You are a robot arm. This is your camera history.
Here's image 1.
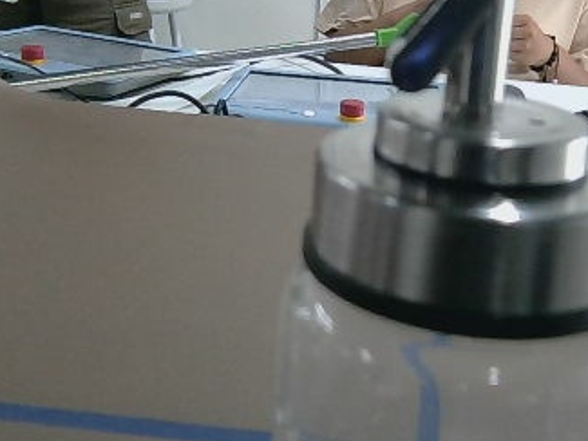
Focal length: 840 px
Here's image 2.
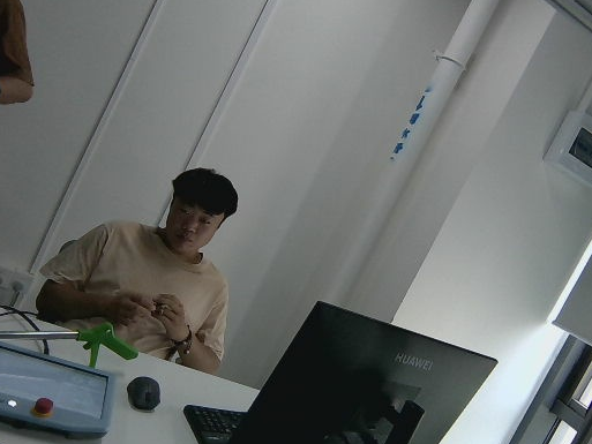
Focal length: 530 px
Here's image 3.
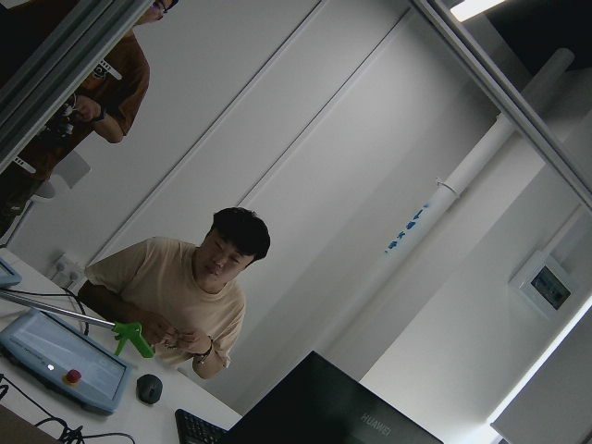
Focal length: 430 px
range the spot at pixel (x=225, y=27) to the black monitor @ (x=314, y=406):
2198 millimetres
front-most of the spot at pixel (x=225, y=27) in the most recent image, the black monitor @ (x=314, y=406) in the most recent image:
The black monitor @ (x=314, y=406) in the most recent image
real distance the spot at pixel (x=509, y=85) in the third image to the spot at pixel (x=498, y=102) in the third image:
31 millimetres
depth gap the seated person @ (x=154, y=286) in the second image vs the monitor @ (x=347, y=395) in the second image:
750 millimetres
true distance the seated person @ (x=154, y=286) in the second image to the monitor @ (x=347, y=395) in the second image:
927 millimetres
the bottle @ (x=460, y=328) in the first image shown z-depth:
110 millimetres
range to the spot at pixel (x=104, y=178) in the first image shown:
563 millimetres
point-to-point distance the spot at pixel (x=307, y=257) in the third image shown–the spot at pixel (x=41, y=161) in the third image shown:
1611 millimetres
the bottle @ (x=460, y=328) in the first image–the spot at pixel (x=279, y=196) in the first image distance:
442 millimetres
